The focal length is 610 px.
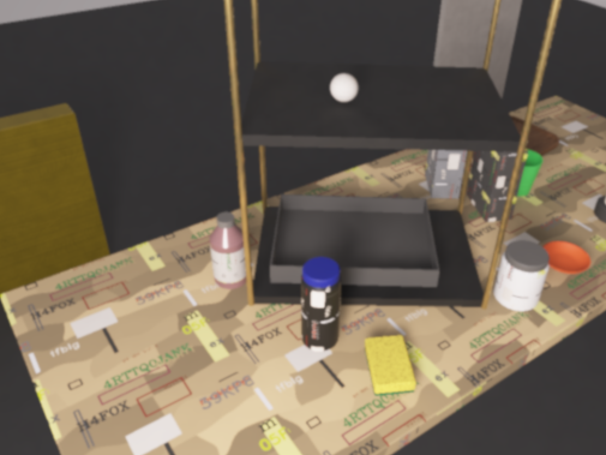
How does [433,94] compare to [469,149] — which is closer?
[469,149]

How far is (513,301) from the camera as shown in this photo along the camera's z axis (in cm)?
102.4

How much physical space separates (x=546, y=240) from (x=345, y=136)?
567mm

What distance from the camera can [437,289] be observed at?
1.06m

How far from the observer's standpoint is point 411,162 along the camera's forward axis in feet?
4.69

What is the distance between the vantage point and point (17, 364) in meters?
2.15

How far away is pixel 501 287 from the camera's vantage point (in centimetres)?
103.2

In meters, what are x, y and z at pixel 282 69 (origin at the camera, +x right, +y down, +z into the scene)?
(-0.035, -0.272, 1.043)

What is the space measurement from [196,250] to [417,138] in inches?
20.35

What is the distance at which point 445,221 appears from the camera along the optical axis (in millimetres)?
1215

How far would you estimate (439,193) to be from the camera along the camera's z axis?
1302 millimetres

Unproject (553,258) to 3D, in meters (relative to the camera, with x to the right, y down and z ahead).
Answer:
(0.483, 0.060, 1.141)

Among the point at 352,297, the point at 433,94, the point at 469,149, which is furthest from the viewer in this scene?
the point at 352,297

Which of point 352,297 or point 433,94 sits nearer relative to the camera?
point 433,94

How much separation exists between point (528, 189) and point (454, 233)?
25.1 centimetres

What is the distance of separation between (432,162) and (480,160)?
0.11 metres

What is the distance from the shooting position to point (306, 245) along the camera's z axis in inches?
45.40
